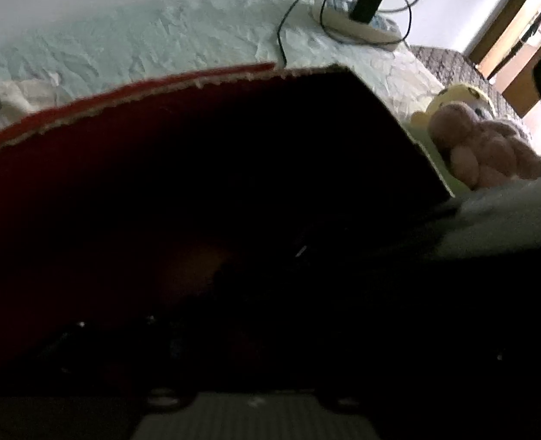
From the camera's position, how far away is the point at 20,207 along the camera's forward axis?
0.429 feet

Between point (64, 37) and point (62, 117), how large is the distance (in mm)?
350

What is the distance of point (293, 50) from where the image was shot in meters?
0.407

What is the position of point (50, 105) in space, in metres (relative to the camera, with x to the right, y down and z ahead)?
(-0.230, -0.121, 0.259)

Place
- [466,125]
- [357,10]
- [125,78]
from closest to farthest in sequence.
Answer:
1. [466,125]
2. [125,78]
3. [357,10]

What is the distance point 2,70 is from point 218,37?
0.302m

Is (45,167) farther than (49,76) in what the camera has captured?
No

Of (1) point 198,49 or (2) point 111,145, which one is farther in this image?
(1) point 198,49

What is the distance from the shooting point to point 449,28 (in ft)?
2.943

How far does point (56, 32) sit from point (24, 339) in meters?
0.412

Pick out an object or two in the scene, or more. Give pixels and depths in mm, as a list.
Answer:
- pink plush [486, 150]: 242 mm
- box [33, 180]: 124 mm
- pale green crinkled cover [163, 38]: 355 mm

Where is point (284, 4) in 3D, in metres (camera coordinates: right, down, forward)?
(0.031, -0.389, 0.481)

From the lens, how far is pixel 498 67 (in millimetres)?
1269

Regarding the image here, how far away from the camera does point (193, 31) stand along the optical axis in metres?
0.377

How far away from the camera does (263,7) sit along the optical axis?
0.454m

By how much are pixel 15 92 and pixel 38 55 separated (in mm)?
83

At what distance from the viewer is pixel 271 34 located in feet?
1.364

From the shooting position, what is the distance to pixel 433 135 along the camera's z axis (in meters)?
0.283
